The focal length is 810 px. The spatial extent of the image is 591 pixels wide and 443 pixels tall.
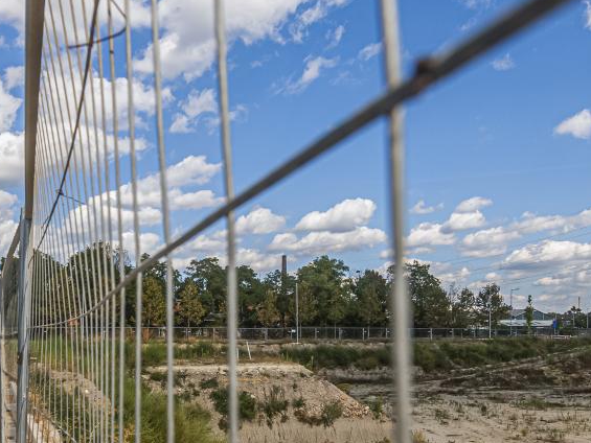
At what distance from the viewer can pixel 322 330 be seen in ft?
154

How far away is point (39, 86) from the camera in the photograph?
319 cm

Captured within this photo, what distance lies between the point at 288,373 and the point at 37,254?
21.5m

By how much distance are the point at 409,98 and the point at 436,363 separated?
34.4 meters

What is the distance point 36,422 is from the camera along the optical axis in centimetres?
432

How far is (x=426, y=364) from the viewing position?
25.9 m

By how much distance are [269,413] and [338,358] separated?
43.6 feet

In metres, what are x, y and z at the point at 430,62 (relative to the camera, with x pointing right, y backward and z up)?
(0.07, -0.47, 0.09)

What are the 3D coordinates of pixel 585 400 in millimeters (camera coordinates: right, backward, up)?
(10268, -30218, -6563)

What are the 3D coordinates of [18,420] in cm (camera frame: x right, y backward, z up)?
(-128, -352, -92)

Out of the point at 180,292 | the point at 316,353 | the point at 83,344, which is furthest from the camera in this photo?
the point at 316,353

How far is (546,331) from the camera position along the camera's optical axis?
54.8 meters

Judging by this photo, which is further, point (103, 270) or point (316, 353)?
point (316, 353)

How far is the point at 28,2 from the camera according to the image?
2.51 meters

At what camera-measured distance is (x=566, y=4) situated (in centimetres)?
39

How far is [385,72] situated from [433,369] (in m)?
35.3

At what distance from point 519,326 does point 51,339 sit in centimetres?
4804

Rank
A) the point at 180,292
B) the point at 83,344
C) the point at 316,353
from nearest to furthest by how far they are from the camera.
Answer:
the point at 180,292 < the point at 83,344 < the point at 316,353

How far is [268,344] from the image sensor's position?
113 ft

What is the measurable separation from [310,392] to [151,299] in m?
21.5

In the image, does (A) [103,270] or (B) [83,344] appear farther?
(B) [83,344]

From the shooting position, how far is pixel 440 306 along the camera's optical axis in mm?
4513
